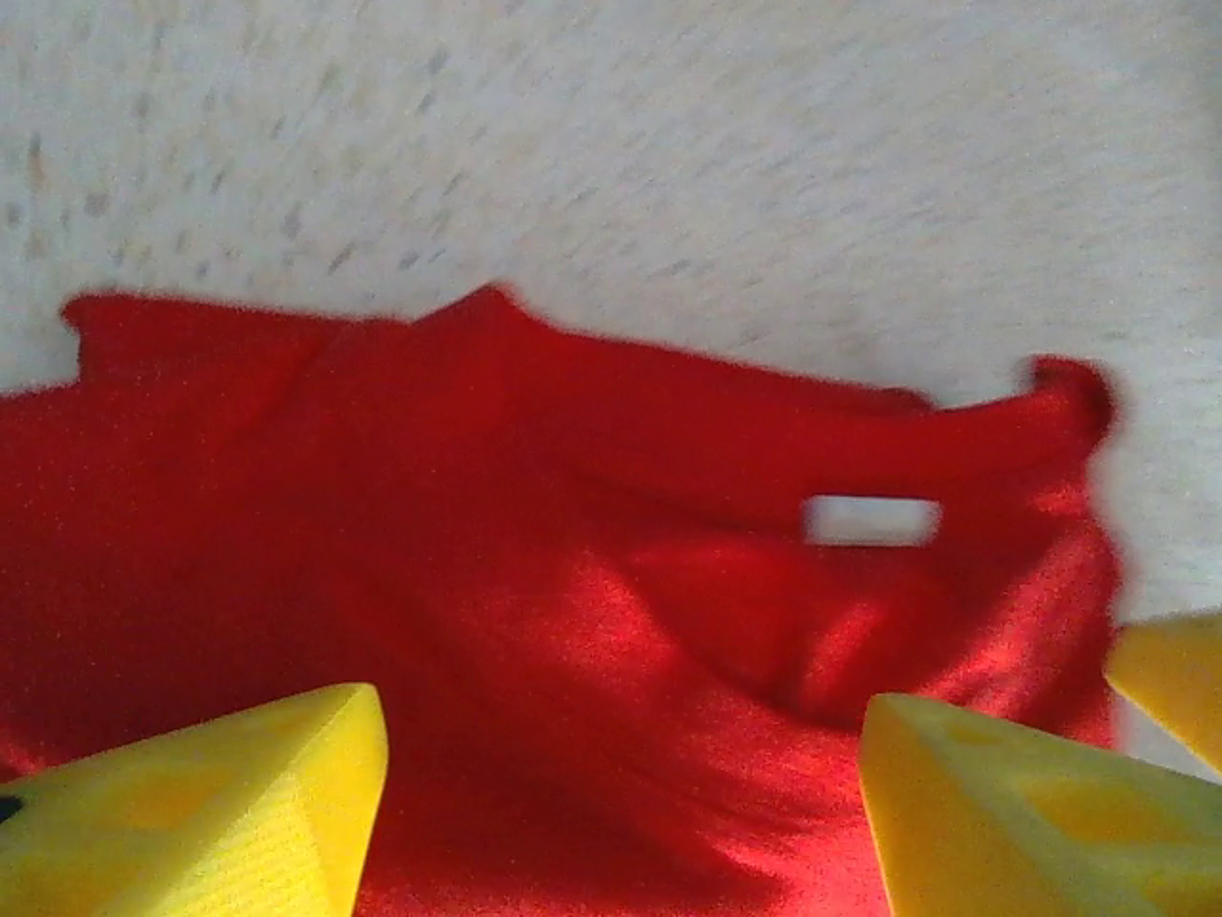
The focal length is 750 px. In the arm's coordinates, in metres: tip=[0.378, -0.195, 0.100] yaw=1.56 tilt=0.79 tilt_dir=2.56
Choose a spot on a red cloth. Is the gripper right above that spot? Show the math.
Red cloth: pixel (573, 612)
Where the gripper would land: (527, 696)
Error right in the image ≈ 0.007 m
Error up in the image ≈ 0.014 m
Image right, in the arm's axes = (cos(yaw), sin(yaw)) = (cos(1.56), sin(1.56)) = (0.011, 1.000)
Image up, in the arm's axes = (-sin(yaw), cos(yaw)) = (-1.000, 0.011)
Move = error right × image right + error up × image up = 0.007 × (0.011, 1.000) + 0.014 × (-1.000, 0.011) = (-0.014, 0.007) m
Goal = tip + move = (0.378, -0.195) + (-0.014, 0.007) = (0.364, -0.188) m
Length of the move = √((-0.014)² + 0.007²) = 0.016 m
Lined up (within 0.02 m)? 0.016 < 0.02, so yes
